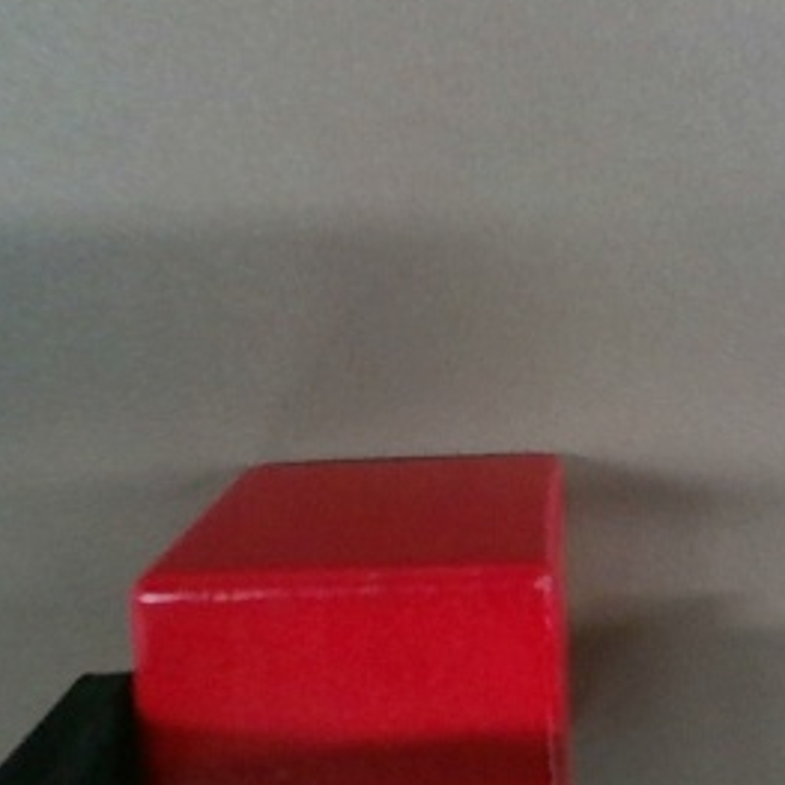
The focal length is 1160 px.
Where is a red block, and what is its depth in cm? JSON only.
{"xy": [353, 637], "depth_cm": 13.2}
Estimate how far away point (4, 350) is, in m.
0.174
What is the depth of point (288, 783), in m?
0.133
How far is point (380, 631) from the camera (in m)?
0.131
